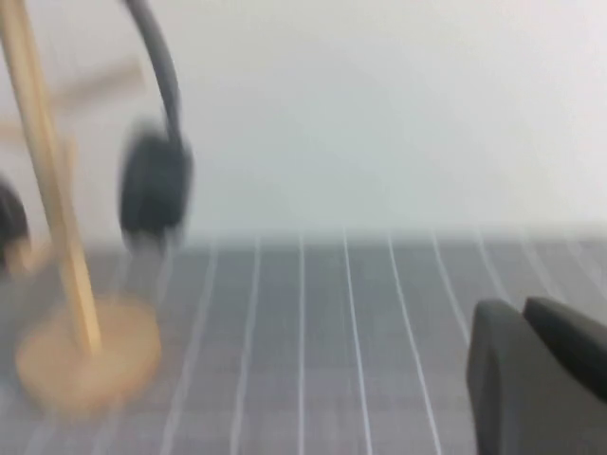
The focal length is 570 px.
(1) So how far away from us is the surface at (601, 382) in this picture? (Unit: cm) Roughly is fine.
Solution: 8 cm
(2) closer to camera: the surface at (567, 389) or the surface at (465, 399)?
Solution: the surface at (567, 389)
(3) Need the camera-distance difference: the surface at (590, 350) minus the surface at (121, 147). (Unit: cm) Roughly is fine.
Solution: -51 cm
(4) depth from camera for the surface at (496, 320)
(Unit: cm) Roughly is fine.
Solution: 10 cm
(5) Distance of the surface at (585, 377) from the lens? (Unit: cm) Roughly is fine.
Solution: 8 cm
